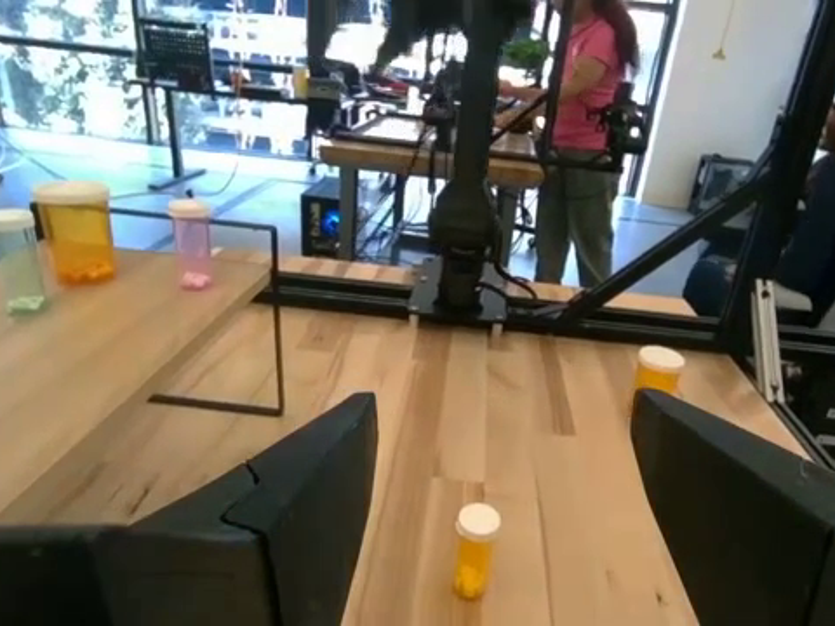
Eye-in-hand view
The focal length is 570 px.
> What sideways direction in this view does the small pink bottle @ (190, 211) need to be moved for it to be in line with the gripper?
Right.
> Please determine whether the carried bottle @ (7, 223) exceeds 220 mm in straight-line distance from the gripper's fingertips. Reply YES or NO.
YES.
